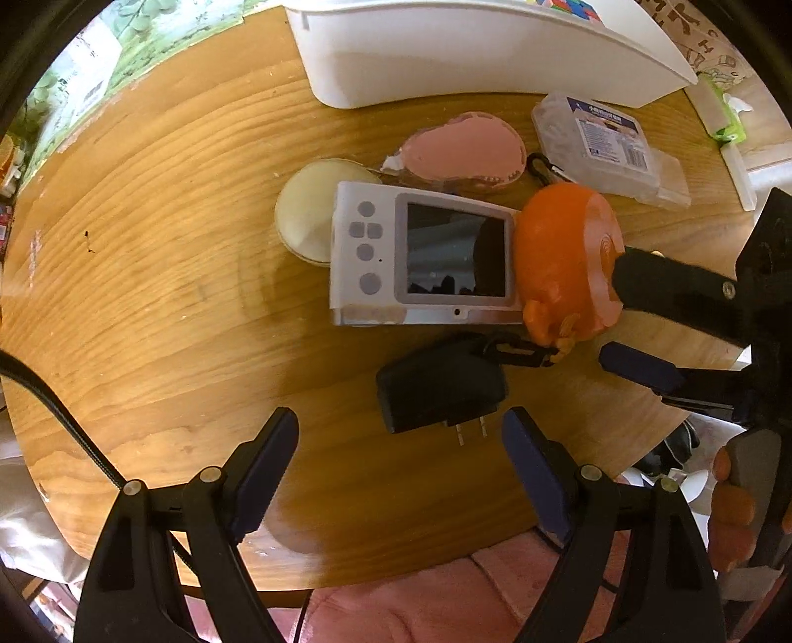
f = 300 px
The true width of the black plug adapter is 0.042 m.
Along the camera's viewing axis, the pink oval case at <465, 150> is 0.133 m out.
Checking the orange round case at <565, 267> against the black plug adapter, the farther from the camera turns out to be the black plug adapter.
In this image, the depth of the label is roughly 0.122 m.
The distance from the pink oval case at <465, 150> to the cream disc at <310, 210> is 0.084 m.
